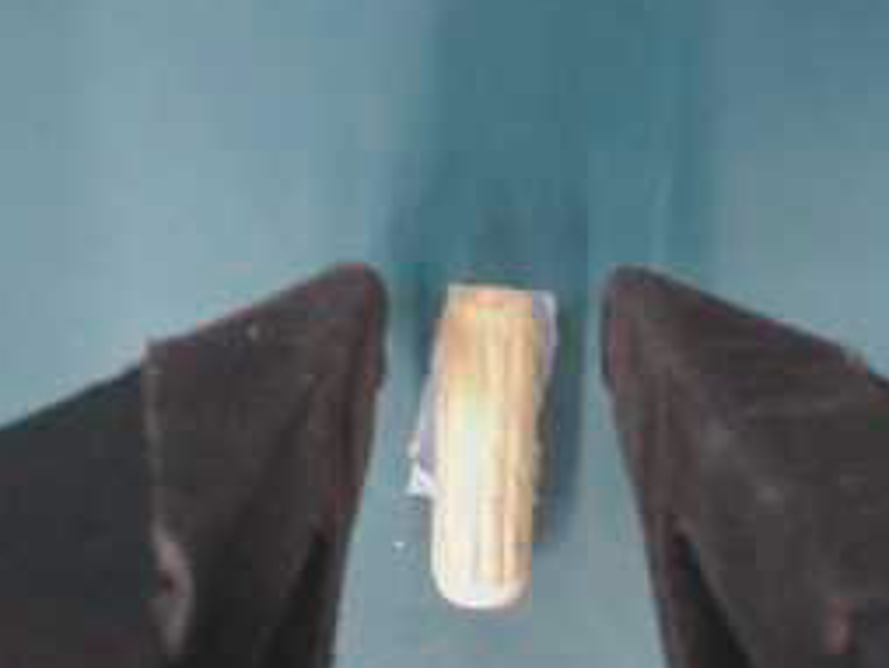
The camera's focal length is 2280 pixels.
[request] How big is the rod located at (491, 435) along its longest side?
A. 3.7 centimetres
B. 2.4 centimetres
[reply] B. 2.4 centimetres
